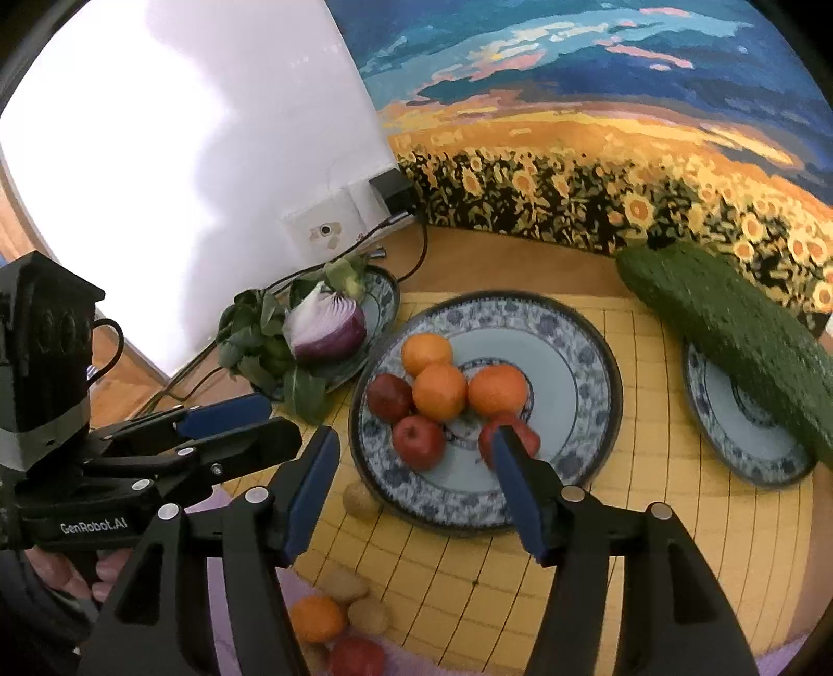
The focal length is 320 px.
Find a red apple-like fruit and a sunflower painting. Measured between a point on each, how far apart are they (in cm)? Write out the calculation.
Red apple-like fruit: at (417, 437), depth ≈ 17.1 cm
Sunflower painting: at (603, 128), depth ≈ 16.7 cm
Offset in the image plane ≈ 25.5 cm
Depth offset = 17.1 − 16.7 = 0.4 cm
Distance = √(offset in the image plane² + depth offset²) = √(25.5² + 0.4²) = 25.5 cm
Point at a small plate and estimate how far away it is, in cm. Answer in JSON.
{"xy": [565, 360], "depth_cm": 19.5}
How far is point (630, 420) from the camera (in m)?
0.159
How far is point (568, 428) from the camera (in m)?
0.167
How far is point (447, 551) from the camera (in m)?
0.153
